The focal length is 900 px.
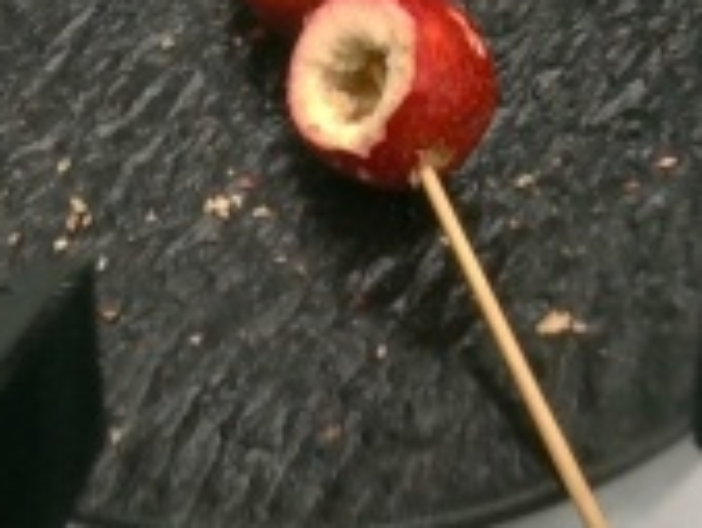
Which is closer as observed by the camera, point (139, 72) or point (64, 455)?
point (64, 455)

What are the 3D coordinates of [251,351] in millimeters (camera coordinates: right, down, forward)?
(-15, 13, 133)

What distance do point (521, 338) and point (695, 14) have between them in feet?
0.236

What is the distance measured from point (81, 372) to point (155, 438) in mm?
35

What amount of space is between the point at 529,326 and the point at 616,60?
5.6 cm

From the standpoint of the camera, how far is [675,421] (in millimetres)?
125

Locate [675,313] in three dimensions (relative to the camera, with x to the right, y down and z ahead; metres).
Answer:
(0.048, 0.007, 0.135)

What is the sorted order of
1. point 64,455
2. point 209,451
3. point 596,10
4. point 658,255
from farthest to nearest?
point 596,10 → point 658,255 → point 209,451 → point 64,455

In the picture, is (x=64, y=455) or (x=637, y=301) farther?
(x=637, y=301)

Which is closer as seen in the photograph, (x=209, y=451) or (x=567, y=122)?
(x=209, y=451)

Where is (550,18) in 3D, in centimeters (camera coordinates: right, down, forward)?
(3.6, -4.5, 16.6)

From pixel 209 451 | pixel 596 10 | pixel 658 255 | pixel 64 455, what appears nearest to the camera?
pixel 64 455

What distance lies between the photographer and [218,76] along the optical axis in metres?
0.157

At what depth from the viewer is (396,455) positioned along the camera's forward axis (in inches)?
4.85

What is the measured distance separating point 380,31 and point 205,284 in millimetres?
46

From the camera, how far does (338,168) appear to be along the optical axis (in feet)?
0.453

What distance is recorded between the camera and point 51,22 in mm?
158

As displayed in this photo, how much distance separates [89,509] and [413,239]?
6.4 cm

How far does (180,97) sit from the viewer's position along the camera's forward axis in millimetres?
155

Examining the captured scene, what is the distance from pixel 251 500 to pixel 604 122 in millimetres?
87

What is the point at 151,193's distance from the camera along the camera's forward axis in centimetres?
14.6

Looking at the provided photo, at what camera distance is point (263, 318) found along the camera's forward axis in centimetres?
13.6

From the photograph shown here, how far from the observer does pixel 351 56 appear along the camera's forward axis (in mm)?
137
